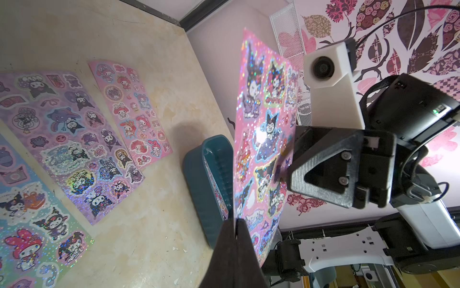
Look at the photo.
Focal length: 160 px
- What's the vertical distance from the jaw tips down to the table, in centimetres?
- ~18.9 cm
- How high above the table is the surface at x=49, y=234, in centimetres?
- ~0.0 cm
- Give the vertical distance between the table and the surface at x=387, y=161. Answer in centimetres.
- ~30.1 cm
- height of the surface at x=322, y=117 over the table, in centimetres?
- ~27.0 cm
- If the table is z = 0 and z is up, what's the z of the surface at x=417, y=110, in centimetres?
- ~35.8 cm
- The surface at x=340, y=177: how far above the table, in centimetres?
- ~26.2 cm
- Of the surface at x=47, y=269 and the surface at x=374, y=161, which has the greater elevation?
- the surface at x=374, y=161
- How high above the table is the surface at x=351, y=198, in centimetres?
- ~26.6 cm
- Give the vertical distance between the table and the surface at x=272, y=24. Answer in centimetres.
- ~27.9 cm
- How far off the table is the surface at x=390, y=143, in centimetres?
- ~30.8 cm
